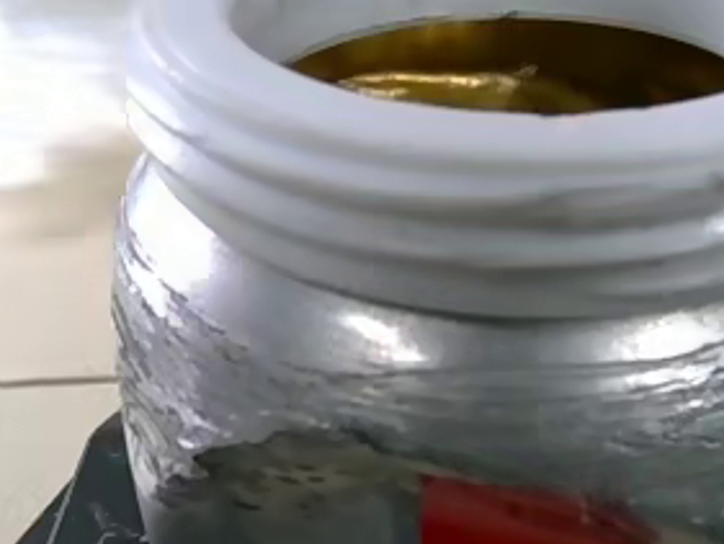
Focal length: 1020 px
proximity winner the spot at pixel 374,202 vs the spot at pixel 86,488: The spot at pixel 374,202.
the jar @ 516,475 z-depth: 5.3 cm.
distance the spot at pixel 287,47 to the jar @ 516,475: 3.2 cm.
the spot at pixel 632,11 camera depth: 6.8 cm.
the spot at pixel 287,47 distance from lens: 6.7 cm.
